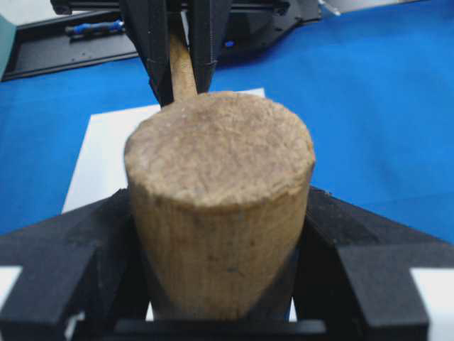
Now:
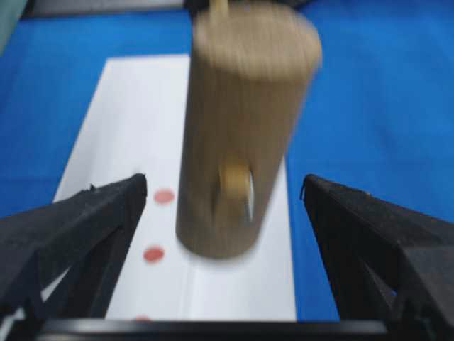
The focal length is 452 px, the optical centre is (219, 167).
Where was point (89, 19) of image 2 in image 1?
[72, 73]
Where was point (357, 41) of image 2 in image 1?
[345, 71]
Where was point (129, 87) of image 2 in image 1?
[113, 142]
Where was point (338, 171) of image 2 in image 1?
hidden
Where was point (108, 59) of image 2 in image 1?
[91, 116]
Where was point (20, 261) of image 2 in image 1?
on the gripper
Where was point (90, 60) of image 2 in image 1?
[73, 116]
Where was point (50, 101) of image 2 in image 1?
[34, 165]
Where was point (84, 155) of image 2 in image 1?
hidden
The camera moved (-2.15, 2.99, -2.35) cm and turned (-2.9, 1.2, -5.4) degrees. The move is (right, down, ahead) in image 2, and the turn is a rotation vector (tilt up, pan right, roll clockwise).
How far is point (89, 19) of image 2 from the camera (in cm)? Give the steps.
Same point in image 1: (72, 73)
Lens distortion: small
Without the rotation = (72, 73) rotated by (2.9, -1.2, 5.4) degrees = (70, 34)
Shift in x = 70 - 89 = -19 px
Pixels from centre = 70 - 219 = -149 px
Depth = (focal length · move right - pixels from centre · move ahead) / shift = (452 · (-2.15) - (-149) · (-2.35)) / (-19) = (-971.8 - 350.15) / (-19) = -1321.95 / (-19) = 69.6 cm
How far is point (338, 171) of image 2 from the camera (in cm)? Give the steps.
Same point in image 1: hidden, so can't triangulate
Depth ≈ 43.5 cm
